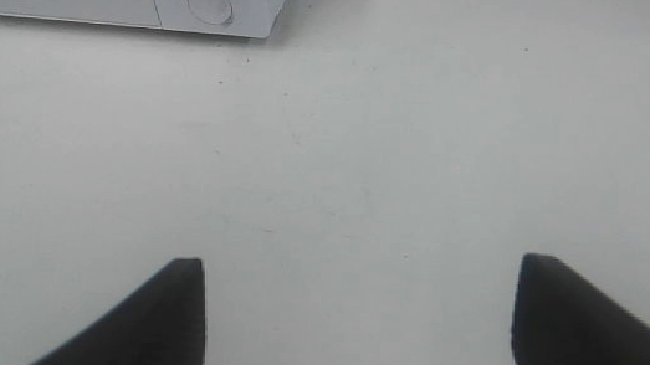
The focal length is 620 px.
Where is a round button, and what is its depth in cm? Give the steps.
Pixel: (209, 5)
Opposite edges: (189, 6), (231, 6)
Apparent size = 231 - 189 = 42 px
Physical size ≈ 3.6 cm
Distance from the camera = focal length * physical size / apparent size = 620 * 3.6 / 42 = 53.1 cm
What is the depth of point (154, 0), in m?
0.511
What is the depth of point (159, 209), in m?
0.431
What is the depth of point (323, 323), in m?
0.376
